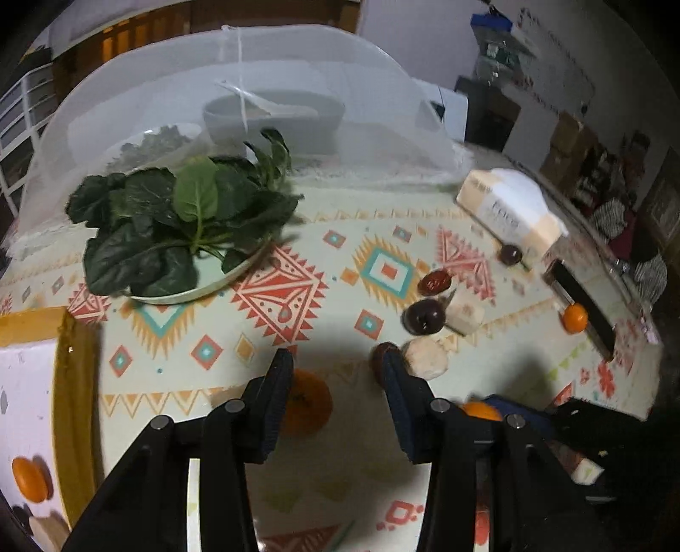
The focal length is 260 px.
Q: Which one's nearer, the spot at pixel (x=166, y=244) or the spot at pixel (x=401, y=477)?
(A) the spot at pixel (x=166, y=244) (B) the spot at pixel (x=401, y=477)
A: B
Q: distance from camera to the spot at pixel (x=467, y=480)?
(A) 4 cm (B) 3 cm (C) 2 cm (D) 7 cm
A: A
Q: Is the spot at pixel (x=440, y=176) out past 40 cm from the camera?
(A) Yes (B) No
A: B
Q: Looking at this photo, is the spot at pixel (x=537, y=142) farther from the camera than the spot at pixel (x=158, y=259)?
(A) No (B) Yes
A: B
Q: What distance is there between the spot at pixel (x=519, y=198) and the spot at pixel (x=158, y=259)?
(A) 160 cm (B) 77 cm (C) 37 cm
A: C
Q: What distance is the spot at pixel (x=519, y=198) from the camera at?
(A) 25 cm (B) 42 cm
A: A
